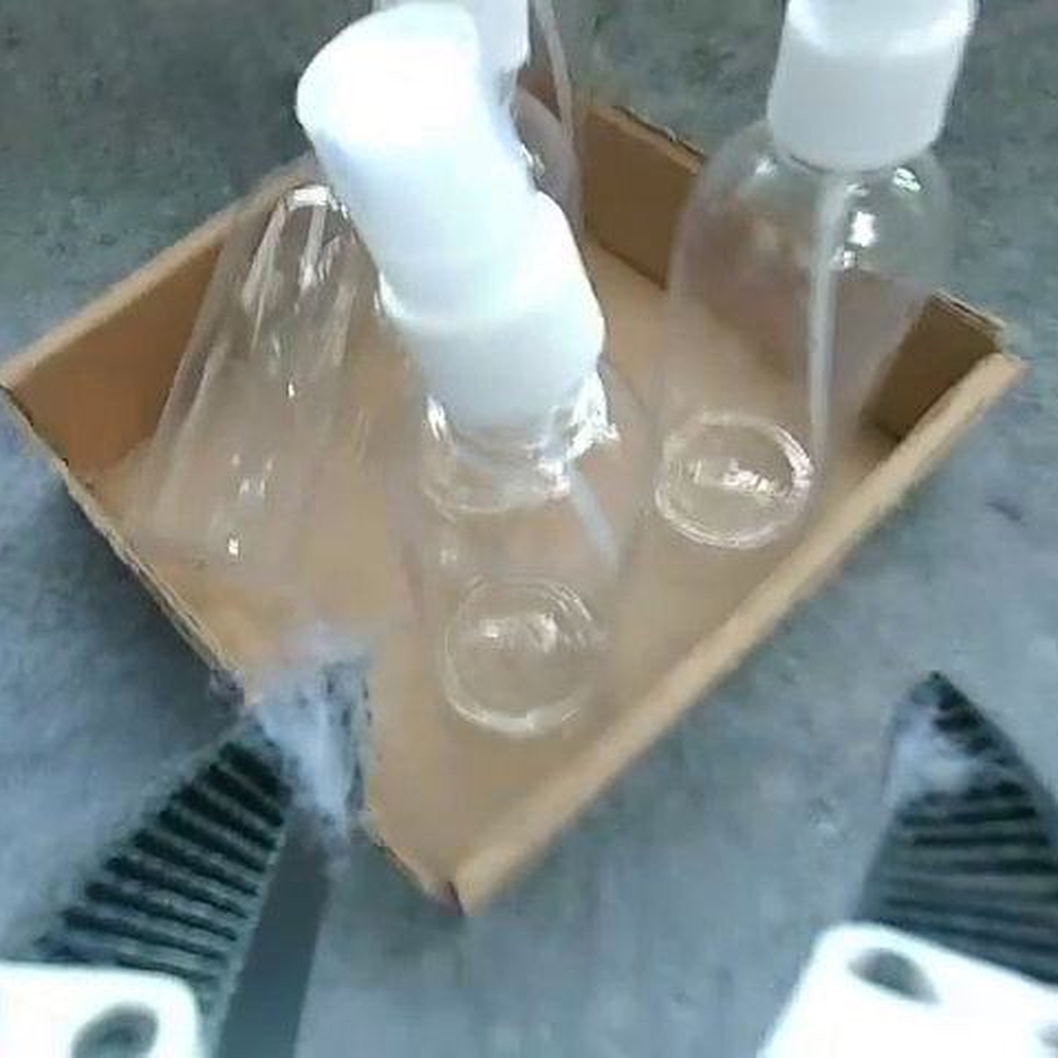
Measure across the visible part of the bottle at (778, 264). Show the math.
Actual span ~ 4.3 cm
Edge pixels: (675, 250), (935, 286)
Span in the image = sqrt((935 - 675)**2 + (286 - 250)**2) = 262 px
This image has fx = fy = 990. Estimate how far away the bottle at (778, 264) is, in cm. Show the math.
Depth = focal length * actual span / span in the image = 990 * 4.3 / 262 = 16.2 cm
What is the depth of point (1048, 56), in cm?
28.2
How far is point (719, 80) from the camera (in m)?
0.29
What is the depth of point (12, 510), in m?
0.26
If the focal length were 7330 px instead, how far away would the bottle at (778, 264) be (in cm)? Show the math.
Depth = focal length * actual span / span in the image = 7330 * 4.3 / 262 = 120.3 cm
